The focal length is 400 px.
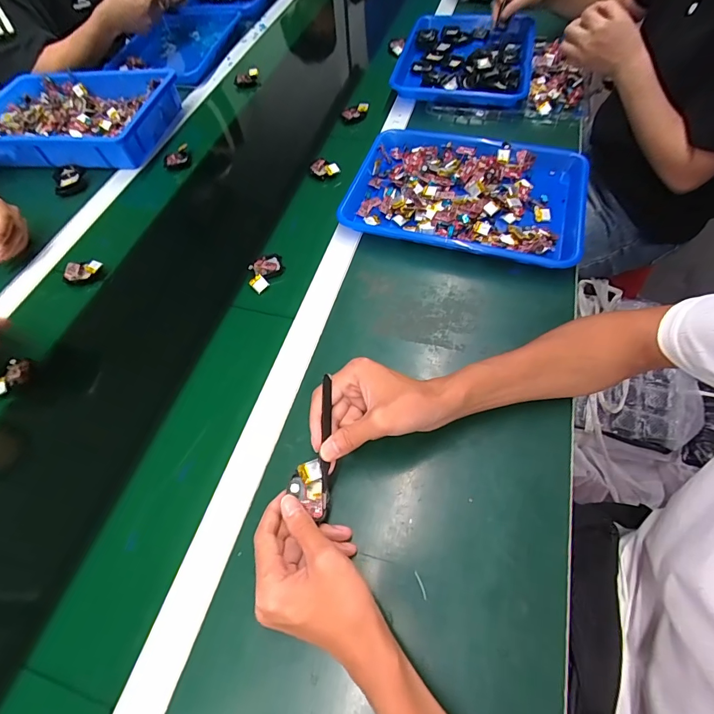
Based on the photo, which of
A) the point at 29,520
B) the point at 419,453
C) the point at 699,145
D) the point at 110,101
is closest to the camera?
the point at 419,453

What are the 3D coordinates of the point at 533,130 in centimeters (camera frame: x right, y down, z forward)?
(31.8, -40.7, 71.7)

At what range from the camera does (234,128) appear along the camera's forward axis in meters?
2.27

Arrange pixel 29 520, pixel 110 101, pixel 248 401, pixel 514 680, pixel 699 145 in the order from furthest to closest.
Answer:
pixel 110 101 → pixel 29 520 → pixel 699 145 → pixel 248 401 → pixel 514 680

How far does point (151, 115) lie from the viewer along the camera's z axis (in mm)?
735

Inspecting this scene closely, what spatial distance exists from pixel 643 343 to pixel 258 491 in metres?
0.41

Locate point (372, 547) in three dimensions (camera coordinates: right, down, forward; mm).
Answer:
(15, 177, 369)

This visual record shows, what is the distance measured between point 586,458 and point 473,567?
1.537 feet

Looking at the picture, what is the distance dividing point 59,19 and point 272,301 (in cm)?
99.8

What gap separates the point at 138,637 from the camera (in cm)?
34.2

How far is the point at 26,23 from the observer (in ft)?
2.74

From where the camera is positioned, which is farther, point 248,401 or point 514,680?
point 248,401

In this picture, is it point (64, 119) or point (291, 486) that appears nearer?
point (291, 486)

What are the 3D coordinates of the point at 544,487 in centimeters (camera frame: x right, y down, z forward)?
(18.0, 12.5, 38.3)

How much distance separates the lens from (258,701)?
31.5 centimetres

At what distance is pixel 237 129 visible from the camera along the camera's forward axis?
2314mm

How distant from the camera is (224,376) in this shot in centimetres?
46.4

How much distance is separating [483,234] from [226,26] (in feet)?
3.12

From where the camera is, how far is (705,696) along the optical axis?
27.1 centimetres

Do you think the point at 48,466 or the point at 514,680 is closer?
the point at 514,680

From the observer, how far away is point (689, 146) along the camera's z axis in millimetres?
630

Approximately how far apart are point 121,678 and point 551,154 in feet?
2.69

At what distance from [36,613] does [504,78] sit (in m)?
1.23
